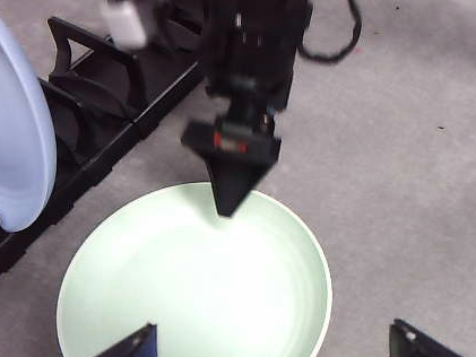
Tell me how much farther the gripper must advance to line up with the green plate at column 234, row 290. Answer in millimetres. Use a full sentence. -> For the fingertips to be even with the green plate at column 234, row 290, the arm must advance 247 millimetres.
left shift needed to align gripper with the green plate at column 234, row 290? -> yes
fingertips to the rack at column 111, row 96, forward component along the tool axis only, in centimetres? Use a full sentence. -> The forward distance from the fingertips along the tool axis to the rack at column 111, row 96 is 38.9 centimetres.
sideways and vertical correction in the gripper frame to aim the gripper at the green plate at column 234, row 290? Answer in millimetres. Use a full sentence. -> The alignment correction needed for the green plate at column 234, row 290 in the gripper frame is 31 millimetres to the left and 110 millimetres down.
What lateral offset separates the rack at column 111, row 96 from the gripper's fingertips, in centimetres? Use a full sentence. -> The left-right offset of the rack at column 111, row 96 with respect to the end effector is 15.5 centimetres to the left.
